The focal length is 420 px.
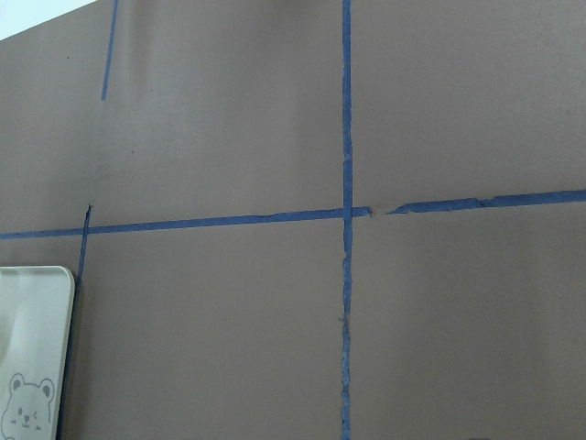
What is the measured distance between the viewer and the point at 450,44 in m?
0.430

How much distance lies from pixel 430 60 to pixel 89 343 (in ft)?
1.794

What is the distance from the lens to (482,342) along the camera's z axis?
36.4cm

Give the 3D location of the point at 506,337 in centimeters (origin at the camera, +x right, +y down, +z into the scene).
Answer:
(17.9, 10.0, 35.6)

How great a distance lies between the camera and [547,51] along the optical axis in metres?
0.387

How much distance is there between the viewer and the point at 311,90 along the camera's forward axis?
49.2cm

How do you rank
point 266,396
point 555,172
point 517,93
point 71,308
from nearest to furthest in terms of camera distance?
1. point 555,172
2. point 517,93
3. point 266,396
4. point 71,308

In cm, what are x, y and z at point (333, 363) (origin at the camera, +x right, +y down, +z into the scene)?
(3.9, 14.2, 41.7)

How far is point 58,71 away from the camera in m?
0.730

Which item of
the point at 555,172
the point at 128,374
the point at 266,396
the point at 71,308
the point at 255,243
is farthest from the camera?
the point at 71,308

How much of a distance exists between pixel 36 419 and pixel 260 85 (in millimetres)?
547

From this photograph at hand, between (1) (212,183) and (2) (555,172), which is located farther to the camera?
(1) (212,183)

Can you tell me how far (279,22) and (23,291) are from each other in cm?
54.9

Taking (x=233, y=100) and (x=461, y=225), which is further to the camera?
(x=233, y=100)

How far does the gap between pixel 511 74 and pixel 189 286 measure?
412 millimetres

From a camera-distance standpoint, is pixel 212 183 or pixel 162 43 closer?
pixel 212 183

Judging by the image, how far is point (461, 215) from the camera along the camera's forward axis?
0.392 m

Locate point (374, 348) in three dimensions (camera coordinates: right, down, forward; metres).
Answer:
(0.077, 0.124, 0.402)

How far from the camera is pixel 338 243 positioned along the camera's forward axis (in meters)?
0.440

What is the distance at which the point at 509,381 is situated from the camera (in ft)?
1.145

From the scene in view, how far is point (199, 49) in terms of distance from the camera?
0.589 metres

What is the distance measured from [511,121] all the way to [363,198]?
154mm

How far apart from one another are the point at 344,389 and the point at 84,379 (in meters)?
0.363
